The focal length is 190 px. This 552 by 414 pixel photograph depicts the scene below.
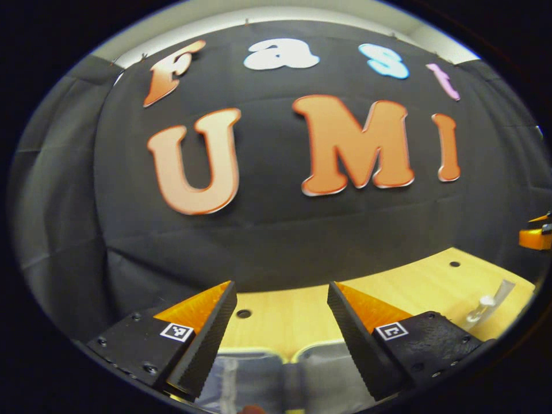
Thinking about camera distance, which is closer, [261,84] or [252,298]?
[261,84]

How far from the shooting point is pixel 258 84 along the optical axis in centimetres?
40.4

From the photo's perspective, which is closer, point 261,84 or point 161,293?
point 261,84

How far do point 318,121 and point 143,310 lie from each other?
3.374 feet

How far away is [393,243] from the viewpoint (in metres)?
0.552

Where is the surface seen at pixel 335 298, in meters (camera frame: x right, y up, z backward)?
(0.044, -0.078, -0.117)

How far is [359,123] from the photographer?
1.410 feet

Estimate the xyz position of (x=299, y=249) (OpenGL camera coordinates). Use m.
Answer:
(0.074, -0.152, -0.558)

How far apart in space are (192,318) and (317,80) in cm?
61.2

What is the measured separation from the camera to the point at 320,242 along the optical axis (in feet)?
1.799

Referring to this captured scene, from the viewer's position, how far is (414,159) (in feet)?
1.516

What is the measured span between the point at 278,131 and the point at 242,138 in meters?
0.097

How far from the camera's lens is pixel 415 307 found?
13.90 inches

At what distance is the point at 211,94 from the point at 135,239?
61.1 centimetres

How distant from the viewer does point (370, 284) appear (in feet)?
1.842

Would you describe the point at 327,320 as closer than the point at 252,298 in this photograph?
Yes

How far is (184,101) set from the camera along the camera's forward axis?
16.20 inches

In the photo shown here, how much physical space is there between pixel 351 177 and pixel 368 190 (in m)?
0.076

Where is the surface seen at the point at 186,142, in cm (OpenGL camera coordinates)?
(-25.3, 20.6, -44.3)

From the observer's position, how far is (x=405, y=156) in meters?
0.456

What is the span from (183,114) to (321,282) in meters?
0.773
